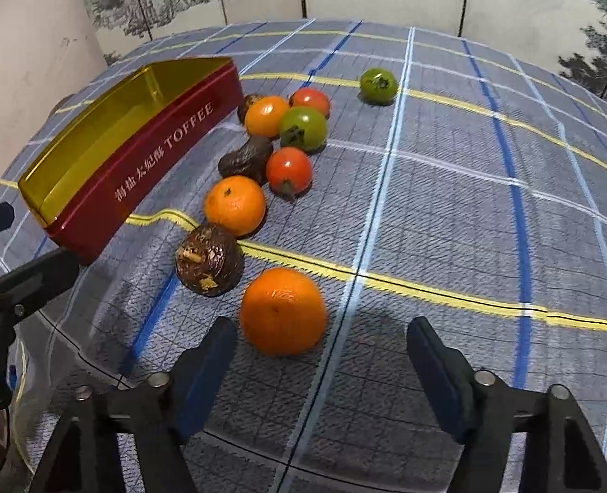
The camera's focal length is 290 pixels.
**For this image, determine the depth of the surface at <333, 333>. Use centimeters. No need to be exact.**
about 14 cm

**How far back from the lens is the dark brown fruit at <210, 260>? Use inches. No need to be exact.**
about 6 in

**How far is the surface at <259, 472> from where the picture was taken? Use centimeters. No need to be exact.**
about 11 cm

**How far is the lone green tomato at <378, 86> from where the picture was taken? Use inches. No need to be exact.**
about 9 in

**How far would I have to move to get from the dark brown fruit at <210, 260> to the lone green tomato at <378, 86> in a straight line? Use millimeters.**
about 209 mm

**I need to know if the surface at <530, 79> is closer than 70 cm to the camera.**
yes

